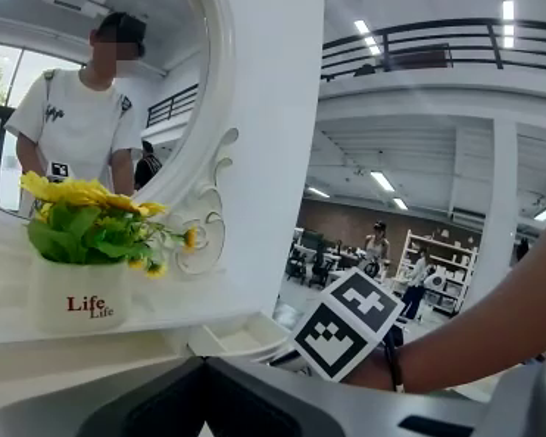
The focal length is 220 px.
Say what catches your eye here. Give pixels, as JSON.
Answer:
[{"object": "oval mirror", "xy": [72, 61]}]

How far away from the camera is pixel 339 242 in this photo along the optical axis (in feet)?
18.160

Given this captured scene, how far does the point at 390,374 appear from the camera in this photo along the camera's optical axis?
183 mm

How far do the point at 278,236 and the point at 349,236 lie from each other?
17.115 feet

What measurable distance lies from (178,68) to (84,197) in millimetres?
327

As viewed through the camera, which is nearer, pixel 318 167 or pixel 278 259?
pixel 278 259

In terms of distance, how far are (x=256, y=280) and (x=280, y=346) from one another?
0.324 meters

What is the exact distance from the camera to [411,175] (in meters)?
4.453

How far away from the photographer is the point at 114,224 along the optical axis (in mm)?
192

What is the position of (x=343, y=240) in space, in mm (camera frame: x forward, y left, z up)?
(5538, -1732, -514)

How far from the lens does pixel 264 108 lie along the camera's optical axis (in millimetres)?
542

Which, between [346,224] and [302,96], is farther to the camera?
[346,224]

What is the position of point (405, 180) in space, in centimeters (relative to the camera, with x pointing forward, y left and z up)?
(475.4, -286.5, 84.7)

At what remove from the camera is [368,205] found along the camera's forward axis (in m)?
5.732

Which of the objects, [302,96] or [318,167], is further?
[318,167]

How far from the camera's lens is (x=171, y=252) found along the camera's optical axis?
1.200 feet

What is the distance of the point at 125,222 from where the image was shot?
0.208 metres

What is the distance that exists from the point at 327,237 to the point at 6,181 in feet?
18.727
